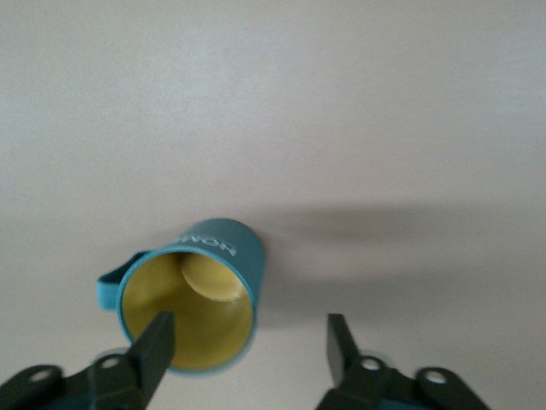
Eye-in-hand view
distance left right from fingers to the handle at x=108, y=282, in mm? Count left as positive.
115

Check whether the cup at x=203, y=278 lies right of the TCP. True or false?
False

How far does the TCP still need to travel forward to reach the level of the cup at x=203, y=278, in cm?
12.8

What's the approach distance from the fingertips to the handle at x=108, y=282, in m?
0.087

